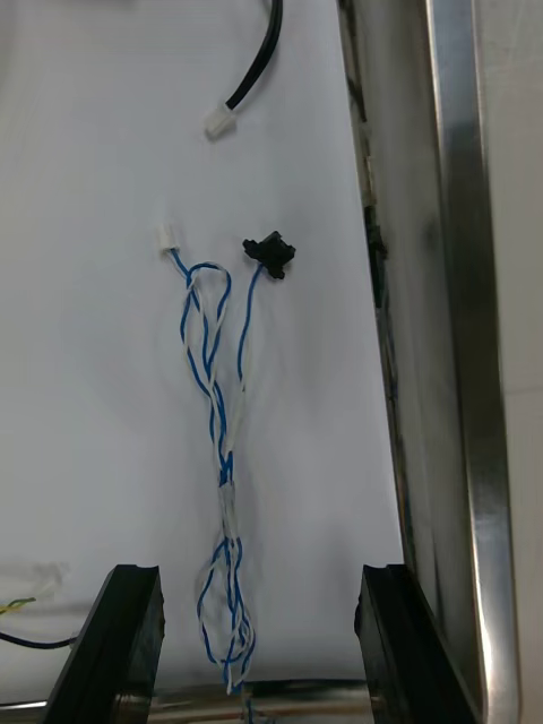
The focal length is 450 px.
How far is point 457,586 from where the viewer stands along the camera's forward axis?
12.7 cm

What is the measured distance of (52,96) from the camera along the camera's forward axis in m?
0.124

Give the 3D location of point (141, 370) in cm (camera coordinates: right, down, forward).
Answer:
(-3.7, 0.3, 14.0)

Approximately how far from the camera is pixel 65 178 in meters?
0.129

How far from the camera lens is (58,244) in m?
0.133

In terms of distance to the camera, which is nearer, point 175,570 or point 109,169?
point 109,169

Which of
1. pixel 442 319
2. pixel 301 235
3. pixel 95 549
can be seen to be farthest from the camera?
pixel 95 549

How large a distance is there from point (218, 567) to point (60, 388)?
3.17 inches

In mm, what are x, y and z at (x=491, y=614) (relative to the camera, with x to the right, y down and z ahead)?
(62, 69, 120)

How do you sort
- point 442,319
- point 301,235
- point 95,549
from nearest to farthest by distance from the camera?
point 442,319
point 301,235
point 95,549

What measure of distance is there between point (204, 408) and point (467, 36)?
0.376ft

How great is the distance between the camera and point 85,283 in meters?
0.135

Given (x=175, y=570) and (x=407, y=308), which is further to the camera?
(x=175, y=570)

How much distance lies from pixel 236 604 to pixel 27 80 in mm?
177

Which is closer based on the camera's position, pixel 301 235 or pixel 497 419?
pixel 497 419

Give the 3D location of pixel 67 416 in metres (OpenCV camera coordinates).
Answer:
(-0.063, 0.018, 0.144)

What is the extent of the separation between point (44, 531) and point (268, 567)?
79 mm

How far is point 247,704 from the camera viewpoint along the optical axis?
159 millimetres

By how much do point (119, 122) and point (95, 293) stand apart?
1.93 inches

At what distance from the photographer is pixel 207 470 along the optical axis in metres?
0.146

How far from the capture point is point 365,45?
11.3cm

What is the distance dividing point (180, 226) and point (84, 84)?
47 mm

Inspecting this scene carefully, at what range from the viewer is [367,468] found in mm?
144
